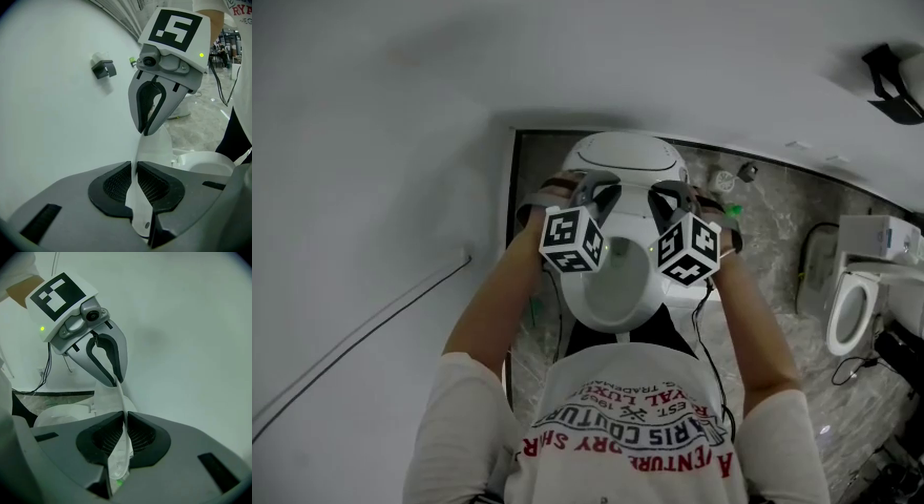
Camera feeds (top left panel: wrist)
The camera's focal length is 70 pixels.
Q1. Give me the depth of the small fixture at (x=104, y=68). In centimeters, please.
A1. 45.0 centimeters

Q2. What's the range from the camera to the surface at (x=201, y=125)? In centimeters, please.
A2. 76.5 centimeters

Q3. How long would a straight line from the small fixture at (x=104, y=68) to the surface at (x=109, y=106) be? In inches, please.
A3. 11.3 inches

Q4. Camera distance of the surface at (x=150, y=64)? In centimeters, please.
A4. 8.1 centimeters

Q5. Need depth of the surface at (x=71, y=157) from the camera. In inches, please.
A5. 11.6 inches

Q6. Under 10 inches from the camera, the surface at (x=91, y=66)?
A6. no

